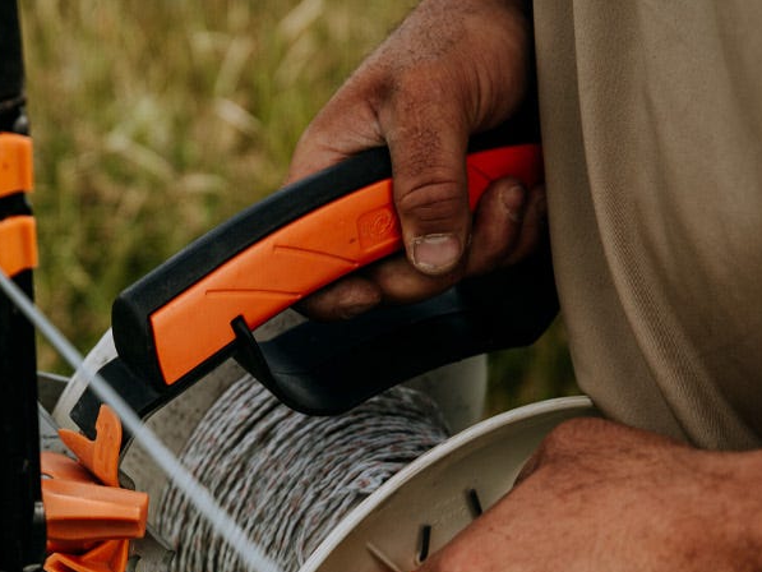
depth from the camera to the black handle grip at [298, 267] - 78 cm.
